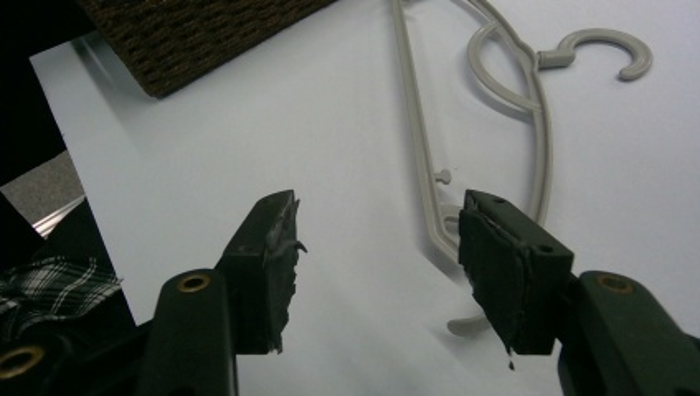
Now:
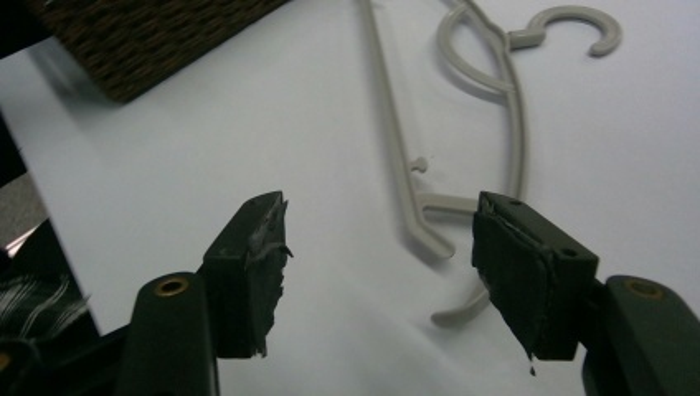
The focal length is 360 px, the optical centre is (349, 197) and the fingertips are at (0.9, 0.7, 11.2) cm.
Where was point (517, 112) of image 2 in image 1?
[542, 131]
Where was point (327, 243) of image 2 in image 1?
[349, 246]
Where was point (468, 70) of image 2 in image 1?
[495, 87]
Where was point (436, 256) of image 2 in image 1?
[454, 265]
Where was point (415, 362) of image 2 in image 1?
[428, 366]
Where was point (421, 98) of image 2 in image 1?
[448, 111]
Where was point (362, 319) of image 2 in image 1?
[379, 321]
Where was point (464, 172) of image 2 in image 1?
[487, 186]
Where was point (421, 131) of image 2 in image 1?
[447, 143]
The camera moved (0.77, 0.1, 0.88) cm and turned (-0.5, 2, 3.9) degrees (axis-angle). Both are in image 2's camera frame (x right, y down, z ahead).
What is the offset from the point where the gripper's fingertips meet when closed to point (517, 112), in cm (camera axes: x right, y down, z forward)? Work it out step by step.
Match in image 1: (542, 131)
Lens distortion: small
Corrected for the turn = (542, 131) rotated by (0.5, -2, -3.9) degrees = (522, 117)
Shift in x = 522 - 517 = 5 px, too small to triangulate
Depth ≈ 24.2 cm
Right of the camera = (x - centre x) × depth / focal length = (517 - 349) × 24.2 / 360 = 11.3 cm
Down from the camera = (y - centre y) × depth / focal length = (112 - 197) × 24.2 / 360 = -5.7 cm
Offset = (right, down, depth) - fingertips = (11.3, -5.7, 24.2) - (0.9, 0.7, 11.2) = (10.4, -6.4, 13.0) cm
Is that point where the fingertips would close? no
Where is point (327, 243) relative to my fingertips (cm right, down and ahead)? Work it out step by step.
Match in image 1: (349, 246)
Lens distortion: small
Corrected for the turn = (349, 246) rotated by (0.5, -2, -3.9) degrees = (340, 243)
Shift in x = 340 - 327 = 13 px
Pixels from centre = 340 - 349 = -9 px
Depth = (focal length × move right - pixels from centre × move ahead) / shift = (360 × 0.77 - (-9) × 0.88) / 13 = (277.2 - (-7.92)) / 13 = 285.12 / 13 = 21.9 cm
Right of the camera = (x - centre x) × depth / focal length = (327 - 349) × 21.9 / 360 = -1.3 cm
Down from the camera = (y - centre y) × depth / focal length = (243 - 197) × 21.9 / 360 = 2.8 cm
Offset = (right, down, depth) - fingertips = (-1.3, 2.8, 21.9) - (0.9, 0.7, 11.2) = (-2.2, 2.1, 10.7) cm
Is that point where the fingertips would close? no
